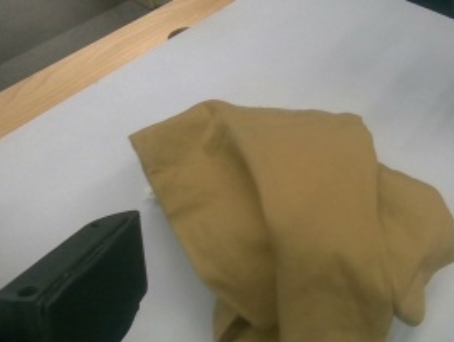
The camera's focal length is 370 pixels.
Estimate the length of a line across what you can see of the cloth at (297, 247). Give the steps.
Physical size ≈ 15.2 cm
Opposite edges: (207, 284), (438, 192)
Size in pixels = √((438 - 207)² + (284 - 192)²) = 249 px
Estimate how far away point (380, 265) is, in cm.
19.6
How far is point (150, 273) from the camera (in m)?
0.285
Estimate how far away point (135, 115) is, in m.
0.381
